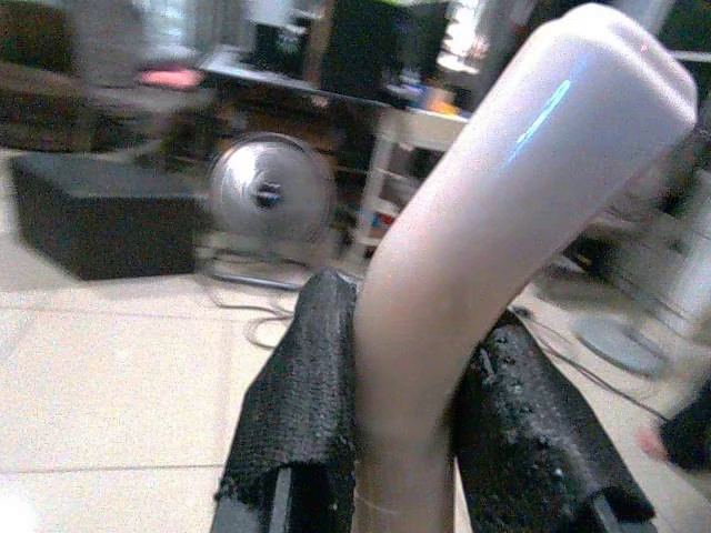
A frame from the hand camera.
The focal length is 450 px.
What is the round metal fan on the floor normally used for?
It is used to blow air around and cool a room.
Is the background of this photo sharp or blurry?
The background is blurry, as if the camera was moving.
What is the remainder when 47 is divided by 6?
The remainder is 5, because 6 times 7 is 42.
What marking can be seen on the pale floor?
Thin straight lines run across it, like the joints between tiles.
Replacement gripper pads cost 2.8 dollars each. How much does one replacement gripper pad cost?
2.8 dollars
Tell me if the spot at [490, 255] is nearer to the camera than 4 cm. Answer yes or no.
no
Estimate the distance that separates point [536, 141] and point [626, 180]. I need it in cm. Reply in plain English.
That's roughly 1.5 cm.
